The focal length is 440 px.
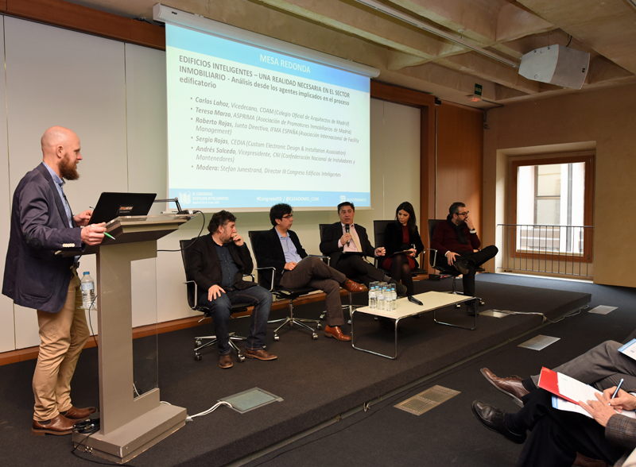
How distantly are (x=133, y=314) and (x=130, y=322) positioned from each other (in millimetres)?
48

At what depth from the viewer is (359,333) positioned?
3.86 metres

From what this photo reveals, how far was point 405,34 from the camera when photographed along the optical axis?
495cm

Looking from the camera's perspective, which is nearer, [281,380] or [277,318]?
[281,380]

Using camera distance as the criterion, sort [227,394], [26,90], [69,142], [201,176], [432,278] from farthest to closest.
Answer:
1. [432,278]
2. [201,176]
3. [26,90]
4. [227,394]
5. [69,142]

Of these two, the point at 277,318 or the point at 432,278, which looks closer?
the point at 277,318

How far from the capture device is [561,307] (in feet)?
15.9

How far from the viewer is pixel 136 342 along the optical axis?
2.05 m

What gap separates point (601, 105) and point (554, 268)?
279 cm

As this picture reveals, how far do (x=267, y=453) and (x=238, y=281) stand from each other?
145 cm

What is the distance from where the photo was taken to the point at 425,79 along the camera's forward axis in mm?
6102

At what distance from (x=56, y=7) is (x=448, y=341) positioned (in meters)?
4.03

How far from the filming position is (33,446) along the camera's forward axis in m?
2.00

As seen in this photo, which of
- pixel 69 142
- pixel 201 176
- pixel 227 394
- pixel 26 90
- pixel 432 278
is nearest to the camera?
pixel 69 142

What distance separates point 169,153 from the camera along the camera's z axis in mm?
3773

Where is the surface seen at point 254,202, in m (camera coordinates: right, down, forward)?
(-0.63, -0.31, 4.36)

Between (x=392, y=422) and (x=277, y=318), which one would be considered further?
(x=277, y=318)

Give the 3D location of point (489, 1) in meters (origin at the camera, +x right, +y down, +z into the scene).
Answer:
(1.84, -2.48, 4.71)

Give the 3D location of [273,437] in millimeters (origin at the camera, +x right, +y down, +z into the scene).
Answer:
(-218, 1010, 2174)

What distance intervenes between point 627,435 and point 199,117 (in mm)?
3674

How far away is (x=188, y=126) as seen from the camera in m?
3.88

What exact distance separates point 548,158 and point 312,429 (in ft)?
23.9

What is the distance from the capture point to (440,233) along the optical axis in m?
4.91
